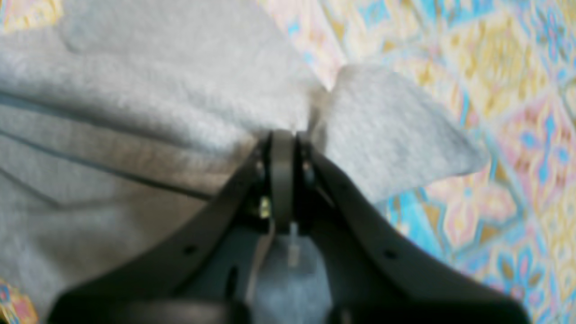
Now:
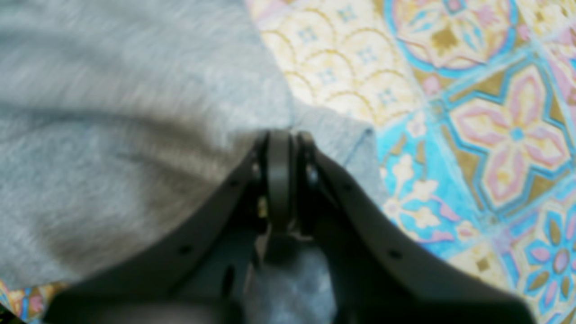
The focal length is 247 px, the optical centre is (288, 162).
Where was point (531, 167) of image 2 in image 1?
[480, 218]
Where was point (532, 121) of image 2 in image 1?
[480, 183]
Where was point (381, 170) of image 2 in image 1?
hidden
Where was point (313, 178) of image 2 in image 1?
on the gripper
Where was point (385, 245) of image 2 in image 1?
on the gripper
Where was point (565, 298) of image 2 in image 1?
out of view
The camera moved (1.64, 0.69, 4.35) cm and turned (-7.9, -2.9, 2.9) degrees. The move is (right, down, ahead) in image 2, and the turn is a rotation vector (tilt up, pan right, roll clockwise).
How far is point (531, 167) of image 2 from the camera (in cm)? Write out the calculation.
Match in image 1: (480, 218)
Lens distortion: small
With the camera's turn undone = (480, 218) rotated by (7.9, 2.9, -2.9) degrees = (499, 174)
Parallax in x = 499 - 531 = -32 px
Pixels from centre = 499 - 288 = 211 px
Depth = (focal length * move right - pixels from centre * move ahead) / parallax = (247 * 1.64 - 211 * 4.35) / (-32) = (405.08 - 917.85) / (-32) = -512.77 / (-32) = 16.0 cm
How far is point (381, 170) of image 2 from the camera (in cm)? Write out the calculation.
Match in image 1: hidden, so can't triangulate
Depth by eye ≈ 15.1 cm
